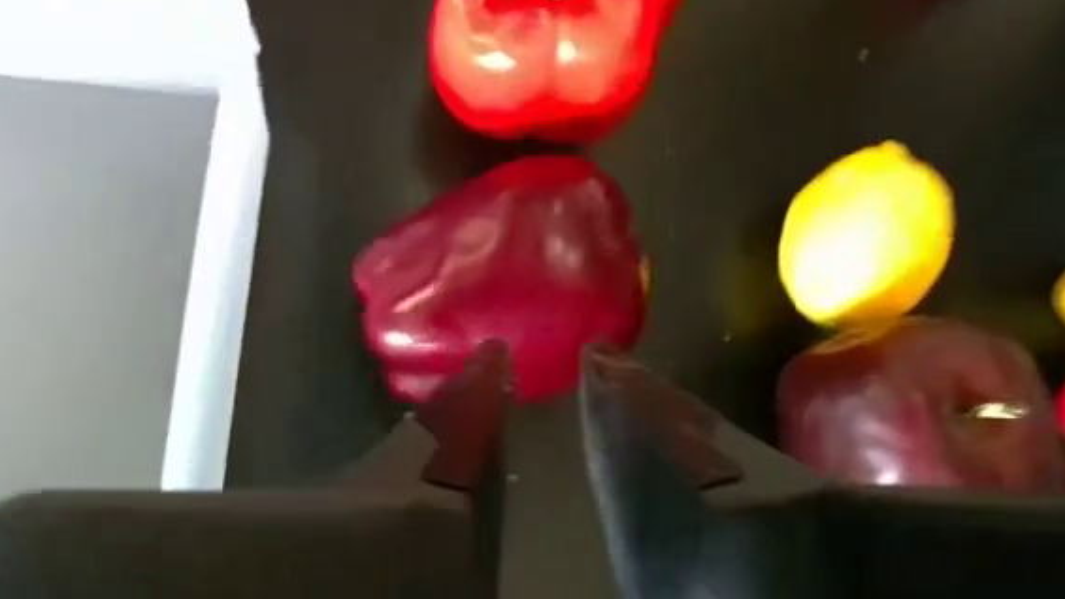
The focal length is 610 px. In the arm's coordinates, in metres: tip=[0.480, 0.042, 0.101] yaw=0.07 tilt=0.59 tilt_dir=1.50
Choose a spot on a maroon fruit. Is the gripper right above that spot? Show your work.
Maroon fruit: at (504, 289)
Where the gripper would land: (501, 390)
Error right in the image ≈ -0.004 m
Error up in the image ≈ 0.025 m
Image right, in the arm's axes = (cos(yaw), sin(yaw)) = (cos(0.07), sin(0.07)) = (0.998, 0.070)
Image up, in the arm's axes = (-sin(yaw), cos(yaw)) = (-0.070, 0.998)
Move = error right * image right + error up * image up = -0.004 * (0.998, 0.070) + 0.025 * (-0.070, 0.998) = (-0.006, 0.025) m
Target = tip + move = (0.480, 0.042) + (-0.006, 0.025) = (0.474, 0.067) m
Length of the move = sqrt((-0.006)^2 + 0.025^2) = 0.026 m
Lined up (within 0.02 m)? 0.026 >= 0.02, so no
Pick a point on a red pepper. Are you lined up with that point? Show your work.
Red pepper: at (551, 16)
Where the gripper would land: (501, 390)
Error right in the image ≈ 0.009 m
Error up in the image ≈ 0.104 m
Image right, in the arm's axes = (cos(yaw), sin(yaw)) = (cos(0.07), sin(0.07)) = (0.998, 0.070)
Image up, in the arm's axes = (-sin(yaw), cos(yaw)) = (-0.070, 0.998)
Move = error right * image right + error up * image up = 0.009 * (0.998, 0.070) + 0.104 * (-0.070, 0.998) = (0.002, 0.104) m
Target = tip + move = (0.480, 0.042) + (0.002, 0.104) = (0.482, 0.146) m
Length of the move = sqrt(0.002^2 + 0.104^2) = 0.104 m
Lined up (within 0.02 m)? 0.104 >= 0.02, so no
